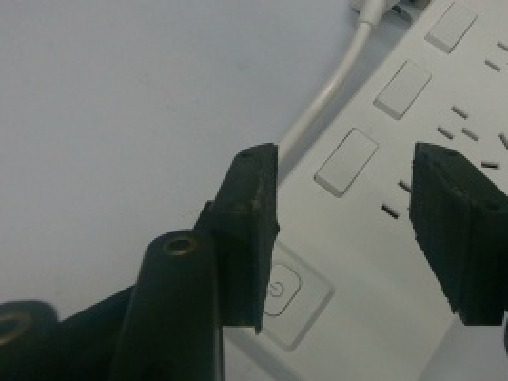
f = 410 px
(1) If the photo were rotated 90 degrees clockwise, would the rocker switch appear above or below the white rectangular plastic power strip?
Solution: above
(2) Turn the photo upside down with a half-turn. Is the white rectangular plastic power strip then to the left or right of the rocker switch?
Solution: left
